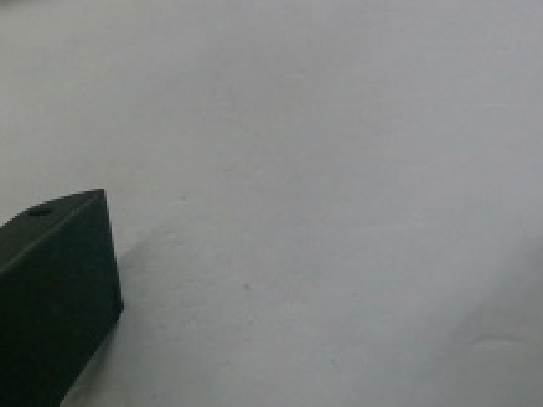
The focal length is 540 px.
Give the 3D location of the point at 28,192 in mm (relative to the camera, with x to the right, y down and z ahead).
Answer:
(-47, -2, 112)

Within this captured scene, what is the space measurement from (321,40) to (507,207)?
0.056 metres

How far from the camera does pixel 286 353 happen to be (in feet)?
0.306

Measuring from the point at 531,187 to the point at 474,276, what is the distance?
2.4 centimetres

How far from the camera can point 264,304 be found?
98mm

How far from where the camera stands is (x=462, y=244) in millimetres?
100

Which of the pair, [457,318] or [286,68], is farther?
[286,68]

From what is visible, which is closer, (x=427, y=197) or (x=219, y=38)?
(x=427, y=197)

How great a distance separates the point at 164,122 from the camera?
0.118 meters

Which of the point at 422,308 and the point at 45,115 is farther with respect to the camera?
the point at 45,115

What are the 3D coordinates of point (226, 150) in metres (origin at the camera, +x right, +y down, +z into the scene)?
(-0.009, -0.011, 0.113)

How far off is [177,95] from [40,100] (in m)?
0.029

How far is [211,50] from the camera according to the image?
0.126 m

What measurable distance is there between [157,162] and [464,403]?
7.5 centimetres

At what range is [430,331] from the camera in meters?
0.093

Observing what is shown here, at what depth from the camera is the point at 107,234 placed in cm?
8.8

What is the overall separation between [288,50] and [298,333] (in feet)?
0.213

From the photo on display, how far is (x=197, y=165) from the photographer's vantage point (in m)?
0.112

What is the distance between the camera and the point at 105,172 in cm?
11.3

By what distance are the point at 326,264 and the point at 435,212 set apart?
2.4cm

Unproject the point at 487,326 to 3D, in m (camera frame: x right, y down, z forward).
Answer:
(0.039, 0.022, 0.092)
